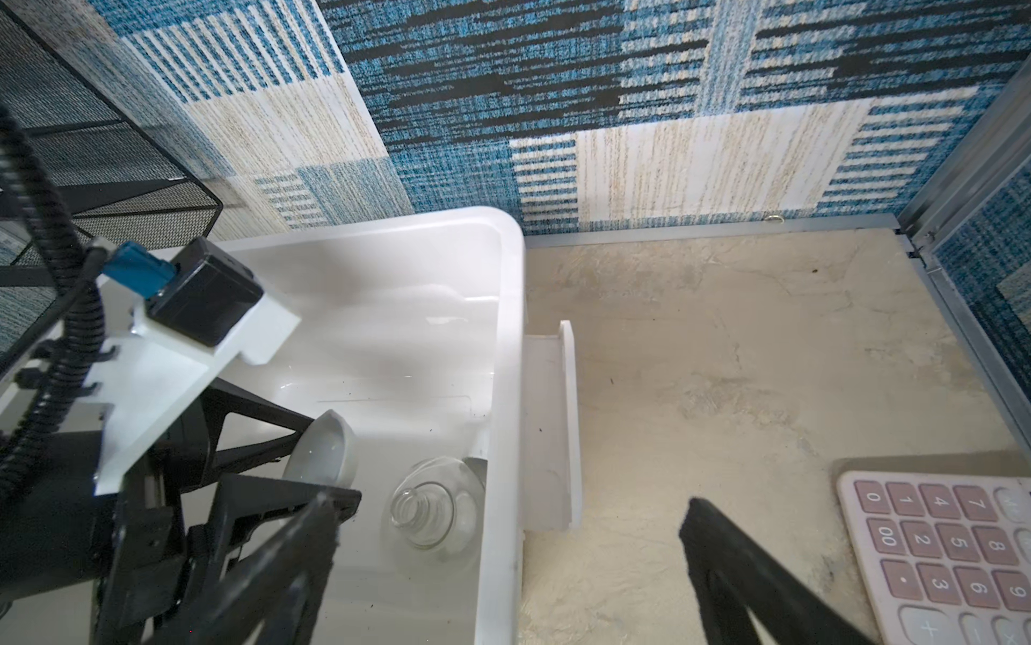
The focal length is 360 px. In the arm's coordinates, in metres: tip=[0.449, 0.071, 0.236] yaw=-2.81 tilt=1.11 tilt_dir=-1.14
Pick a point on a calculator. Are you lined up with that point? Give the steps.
Calculator: at (939, 531)
Where the gripper would land if it went straight down: (565, 576)
Offset right in the image ≈ 0.234 m
Offset up in the image ≈ 0.016 m
Image right, in the arm's axes = (cos(yaw), sin(yaw)) = (cos(-2.81), sin(-2.81)) = (-0.946, -0.326)
Image up, in the arm's axes = (-sin(yaw), cos(yaw)) = (0.326, -0.946)
Move = offset right × image right + offset up × image up = 0.234 × (-0.946, -0.326) + 0.016 × (0.326, -0.946) = (-0.216, -0.091) m
New position = tip + move = (0.449, 0.071) + (-0.216, -0.091) = (0.233, -0.020) m
Length of the move = √((-0.216)² + (-0.091)²) = 0.234 m
Lined up (within 0.02 m)? 0.234 ≥ 0.02, so no
